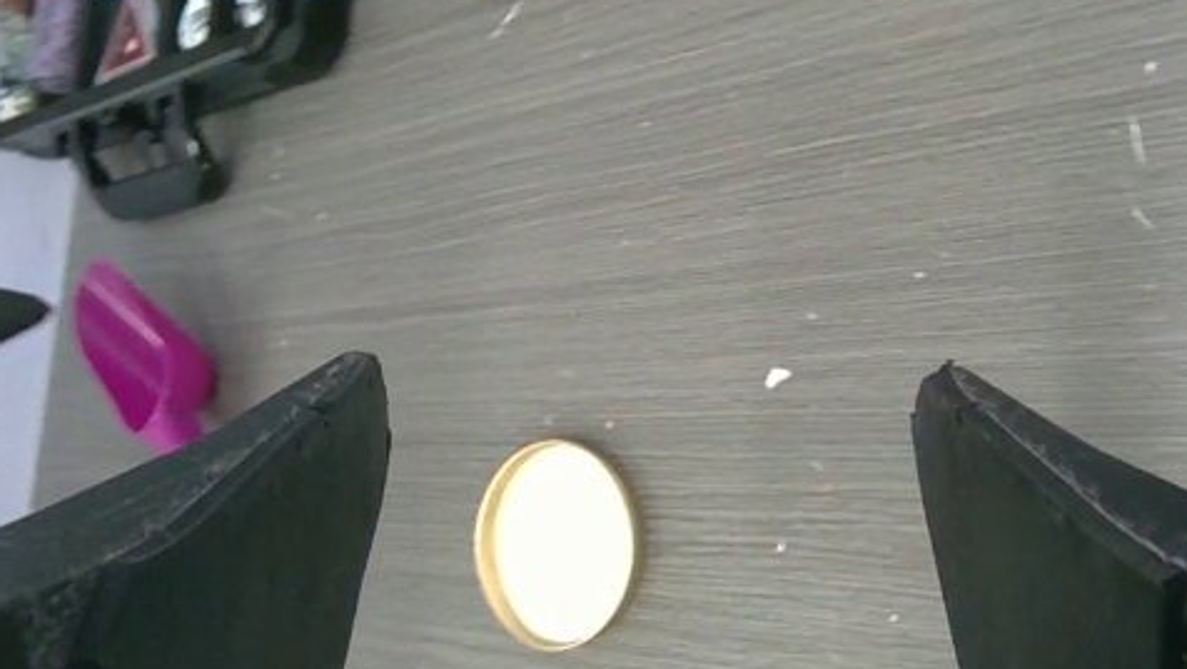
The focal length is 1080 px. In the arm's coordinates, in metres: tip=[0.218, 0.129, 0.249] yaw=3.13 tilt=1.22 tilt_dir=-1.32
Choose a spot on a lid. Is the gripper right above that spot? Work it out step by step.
Lid: at (554, 542)
Going straight down, the gripper lands at: (1107, 475)
Error right in the image ≈ -0.227 m
Error up in the image ≈ -0.020 m
Image right, in the arm's axes = (cos(yaw), sin(yaw)) = (cos(3.13), sin(3.13)) = (-1.000, 0.012)
Image up, in the arm's axes = (-sin(yaw), cos(yaw)) = (-0.012, -1.000)
Move = error right · image right + error up · image up = -0.227 · (-1.000, 0.012) + (-0.020) · (-0.012, -1.000) = (0.227, 0.017) m
New position = tip + move = (0.218, 0.129) + (0.227, 0.017) = (0.445, 0.146) m
Length of the move = √(0.227² + 0.017²) = 0.228 m
Lined up (within 0.02 m)? 0.228 ≥ 0.02, so no
